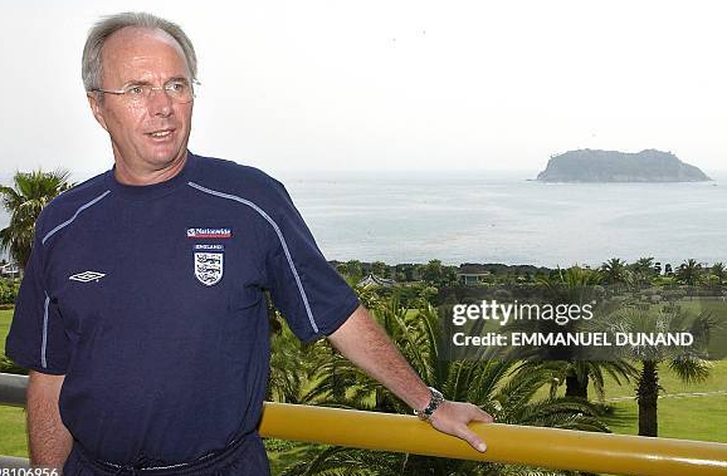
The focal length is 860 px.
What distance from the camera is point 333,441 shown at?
1.52 m

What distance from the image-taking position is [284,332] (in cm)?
1718

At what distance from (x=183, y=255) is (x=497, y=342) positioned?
12.5 metres

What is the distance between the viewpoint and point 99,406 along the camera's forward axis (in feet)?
4.63

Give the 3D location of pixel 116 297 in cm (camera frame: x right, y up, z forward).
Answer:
(-39, -9, 138)

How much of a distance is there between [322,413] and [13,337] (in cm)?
57

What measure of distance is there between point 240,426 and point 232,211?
1.20 ft

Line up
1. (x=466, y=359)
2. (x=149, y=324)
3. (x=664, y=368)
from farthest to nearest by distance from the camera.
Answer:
(x=664, y=368)
(x=466, y=359)
(x=149, y=324)

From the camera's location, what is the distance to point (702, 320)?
27.2m

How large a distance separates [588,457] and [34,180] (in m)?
30.2

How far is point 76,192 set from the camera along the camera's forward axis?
1483 millimetres

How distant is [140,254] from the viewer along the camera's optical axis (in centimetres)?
138

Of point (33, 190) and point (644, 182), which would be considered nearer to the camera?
point (33, 190)

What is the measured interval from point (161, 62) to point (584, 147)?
8020cm

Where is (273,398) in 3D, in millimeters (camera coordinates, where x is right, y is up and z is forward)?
(-1890, -3384, 18085)

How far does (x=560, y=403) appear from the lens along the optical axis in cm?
1077

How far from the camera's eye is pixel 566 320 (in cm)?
2454

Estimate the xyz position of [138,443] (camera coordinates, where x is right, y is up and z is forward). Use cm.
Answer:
(-36, -33, 140)

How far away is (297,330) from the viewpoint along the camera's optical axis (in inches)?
59.6

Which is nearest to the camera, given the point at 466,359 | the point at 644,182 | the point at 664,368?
the point at 466,359

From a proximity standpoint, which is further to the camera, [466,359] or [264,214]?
[466,359]

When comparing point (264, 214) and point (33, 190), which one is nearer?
point (264, 214)

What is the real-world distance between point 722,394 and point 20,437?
136ft
